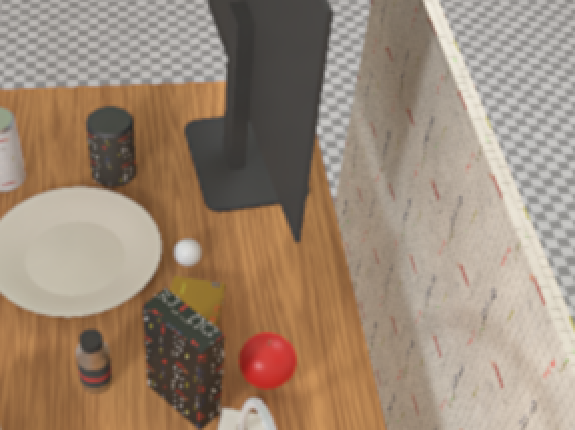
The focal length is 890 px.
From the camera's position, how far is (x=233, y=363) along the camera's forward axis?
47.23 inches

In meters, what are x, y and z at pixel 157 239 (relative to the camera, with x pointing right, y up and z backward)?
(-0.194, -0.035, -1.316)

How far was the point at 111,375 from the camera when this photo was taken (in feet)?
3.741

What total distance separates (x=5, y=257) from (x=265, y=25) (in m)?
0.497

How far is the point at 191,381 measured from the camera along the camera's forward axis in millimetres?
1056

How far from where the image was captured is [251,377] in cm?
113.8

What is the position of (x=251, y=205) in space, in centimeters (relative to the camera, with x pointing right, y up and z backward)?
(-5.8, 1.5, -140.3)

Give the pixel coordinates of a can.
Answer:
(111,147)

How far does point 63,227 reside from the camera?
4.409ft

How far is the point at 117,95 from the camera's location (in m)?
1.581

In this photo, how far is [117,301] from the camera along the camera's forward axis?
1230 mm

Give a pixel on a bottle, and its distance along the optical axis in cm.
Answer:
[95,363], 109.6 cm

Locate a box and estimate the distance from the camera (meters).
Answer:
(185, 359), 1.035 meters

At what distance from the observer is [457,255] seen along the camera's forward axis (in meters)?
1.172
